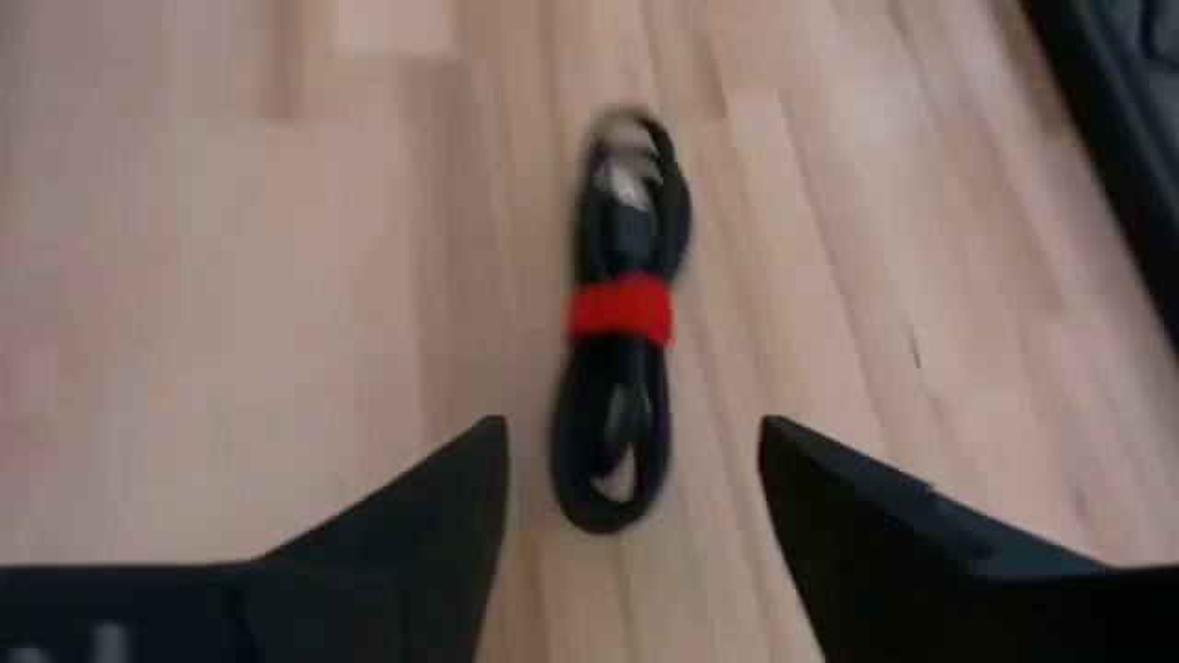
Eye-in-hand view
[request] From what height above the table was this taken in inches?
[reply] 7.0 in
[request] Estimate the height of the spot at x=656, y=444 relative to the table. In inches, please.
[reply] 0.8 in
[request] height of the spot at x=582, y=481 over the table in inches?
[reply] 0.6 in
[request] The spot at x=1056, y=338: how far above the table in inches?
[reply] 0.0 in
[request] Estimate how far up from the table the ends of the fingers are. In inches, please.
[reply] 2.8 in
